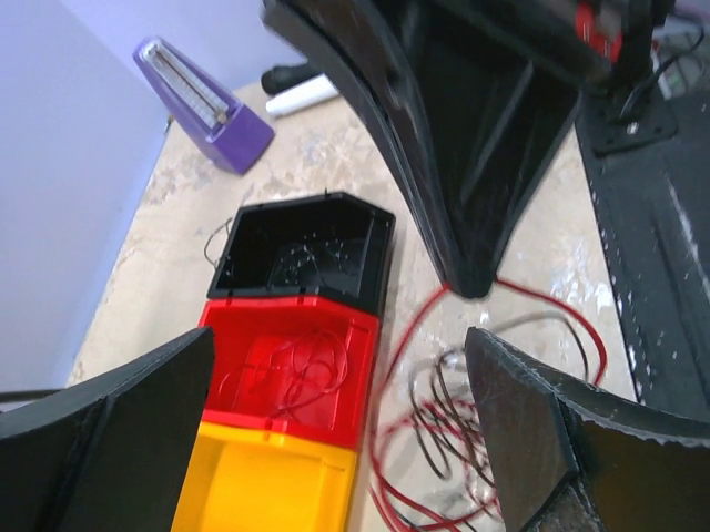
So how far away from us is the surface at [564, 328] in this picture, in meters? approximately 0.365 meters
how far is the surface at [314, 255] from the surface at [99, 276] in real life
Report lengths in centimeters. approximately 43.8 centimeters
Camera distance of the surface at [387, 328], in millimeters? approximately 437 millimeters
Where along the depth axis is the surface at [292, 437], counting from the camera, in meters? approximately 0.343 meters
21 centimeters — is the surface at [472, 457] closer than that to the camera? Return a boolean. false
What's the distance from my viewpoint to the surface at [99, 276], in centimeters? approximately 72.4 centimeters
